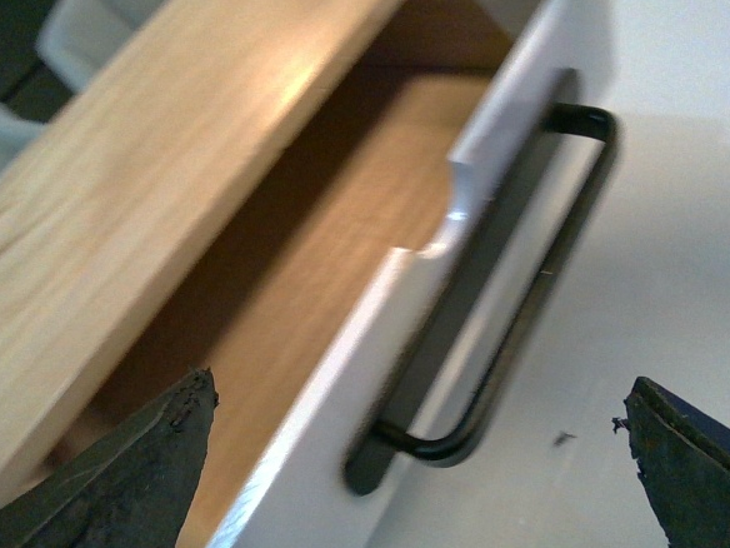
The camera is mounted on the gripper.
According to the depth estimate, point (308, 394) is 160 millimeters from the camera.
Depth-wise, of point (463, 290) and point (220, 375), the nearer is point (463, 290).
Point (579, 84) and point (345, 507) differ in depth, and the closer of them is point (345, 507).
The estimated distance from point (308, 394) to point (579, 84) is 188 millimeters.
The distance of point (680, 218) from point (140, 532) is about 405 millimeters.
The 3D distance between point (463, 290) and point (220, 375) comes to 145 millimeters.
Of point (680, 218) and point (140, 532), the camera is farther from point (680, 218).
